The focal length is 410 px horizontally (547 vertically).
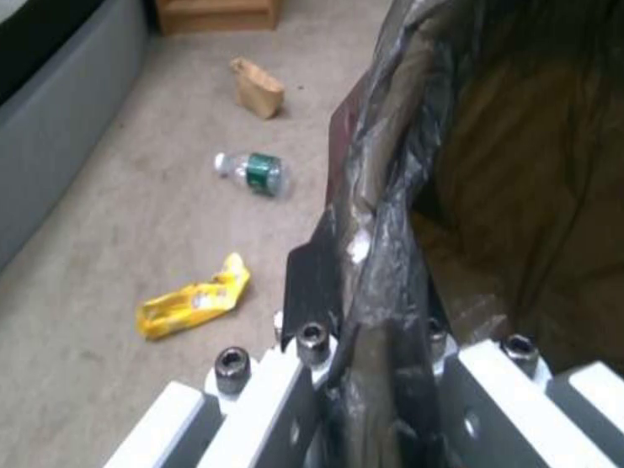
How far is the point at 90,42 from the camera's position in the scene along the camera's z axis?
975 mm

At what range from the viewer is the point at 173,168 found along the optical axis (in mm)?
942

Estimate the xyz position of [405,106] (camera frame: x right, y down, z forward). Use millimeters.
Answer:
(27, -28, 120)

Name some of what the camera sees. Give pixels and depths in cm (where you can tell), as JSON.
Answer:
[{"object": "tan carton", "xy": [255, 87], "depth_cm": 102.5}, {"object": "clear bottle", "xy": [252, 170]}, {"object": "yellow snack bag", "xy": [195, 305], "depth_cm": 67.6}]

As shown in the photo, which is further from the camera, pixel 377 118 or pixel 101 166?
pixel 101 166

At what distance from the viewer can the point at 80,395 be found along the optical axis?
61.8cm

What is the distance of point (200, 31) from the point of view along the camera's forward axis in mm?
1370

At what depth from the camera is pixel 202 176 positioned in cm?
92.0

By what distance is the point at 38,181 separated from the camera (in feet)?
2.777

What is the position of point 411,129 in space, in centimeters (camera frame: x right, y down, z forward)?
(2.9, -2.3, 12.0)

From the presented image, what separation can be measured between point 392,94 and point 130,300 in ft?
2.345

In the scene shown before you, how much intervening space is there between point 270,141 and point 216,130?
15.0 centimetres

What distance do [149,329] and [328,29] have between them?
0.954m

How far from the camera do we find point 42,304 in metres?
0.737

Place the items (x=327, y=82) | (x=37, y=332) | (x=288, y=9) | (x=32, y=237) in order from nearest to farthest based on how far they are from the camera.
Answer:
1. (x=37, y=332)
2. (x=32, y=237)
3. (x=327, y=82)
4. (x=288, y=9)

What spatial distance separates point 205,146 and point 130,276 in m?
0.322

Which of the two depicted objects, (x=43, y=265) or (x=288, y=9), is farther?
(x=288, y=9)

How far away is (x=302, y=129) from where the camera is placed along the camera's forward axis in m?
0.999
